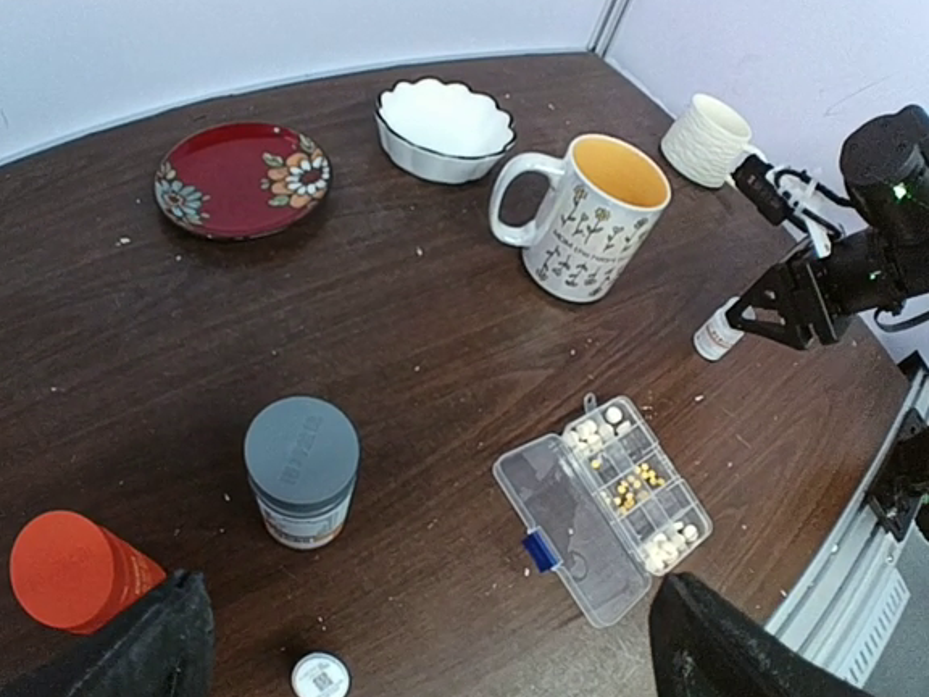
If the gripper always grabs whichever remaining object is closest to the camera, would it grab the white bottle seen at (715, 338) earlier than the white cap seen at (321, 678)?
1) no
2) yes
1) no
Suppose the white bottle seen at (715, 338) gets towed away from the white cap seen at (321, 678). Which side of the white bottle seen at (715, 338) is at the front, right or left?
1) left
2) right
2) right
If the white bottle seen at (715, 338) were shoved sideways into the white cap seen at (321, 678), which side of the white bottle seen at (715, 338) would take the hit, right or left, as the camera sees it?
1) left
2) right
1) left
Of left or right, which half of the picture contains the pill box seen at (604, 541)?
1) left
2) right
2) right
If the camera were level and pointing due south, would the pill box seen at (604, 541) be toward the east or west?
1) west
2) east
1) west
